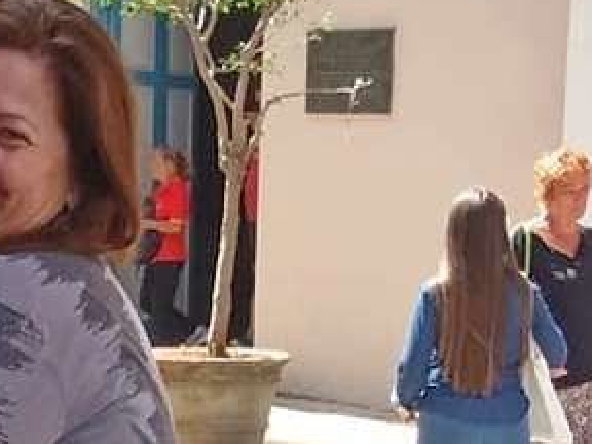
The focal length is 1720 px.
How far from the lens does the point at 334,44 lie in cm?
1014

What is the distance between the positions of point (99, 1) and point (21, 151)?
289 inches

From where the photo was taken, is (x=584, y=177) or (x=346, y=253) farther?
(x=346, y=253)

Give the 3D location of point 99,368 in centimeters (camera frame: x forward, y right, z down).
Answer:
(147, -17, 13)

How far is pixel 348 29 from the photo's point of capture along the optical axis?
1007 cm

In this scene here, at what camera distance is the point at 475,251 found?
17.0ft

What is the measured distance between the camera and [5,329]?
1.40 metres

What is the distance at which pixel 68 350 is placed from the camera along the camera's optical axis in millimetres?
1441

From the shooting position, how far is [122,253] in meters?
1.56

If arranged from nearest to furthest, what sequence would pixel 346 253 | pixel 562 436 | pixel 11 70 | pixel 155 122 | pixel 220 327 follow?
pixel 11 70 < pixel 562 436 < pixel 220 327 < pixel 346 253 < pixel 155 122

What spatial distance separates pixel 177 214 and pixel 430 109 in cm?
219

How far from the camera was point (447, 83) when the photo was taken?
31.9ft

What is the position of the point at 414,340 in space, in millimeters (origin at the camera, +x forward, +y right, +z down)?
(5226, 354, 356)

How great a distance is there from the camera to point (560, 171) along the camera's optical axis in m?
6.27

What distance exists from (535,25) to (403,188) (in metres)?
1.21

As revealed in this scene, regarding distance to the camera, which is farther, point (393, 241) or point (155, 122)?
point (155, 122)

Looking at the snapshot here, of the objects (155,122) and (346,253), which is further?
(155,122)

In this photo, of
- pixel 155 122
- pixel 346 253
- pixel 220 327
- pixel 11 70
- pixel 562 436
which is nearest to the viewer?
pixel 11 70

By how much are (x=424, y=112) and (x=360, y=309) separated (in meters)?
1.23

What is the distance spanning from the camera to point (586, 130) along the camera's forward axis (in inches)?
356

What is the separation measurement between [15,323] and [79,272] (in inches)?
3.6

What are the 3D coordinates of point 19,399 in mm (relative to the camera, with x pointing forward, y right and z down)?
(1406, -228, 147)

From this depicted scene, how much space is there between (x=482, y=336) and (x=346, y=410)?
502cm
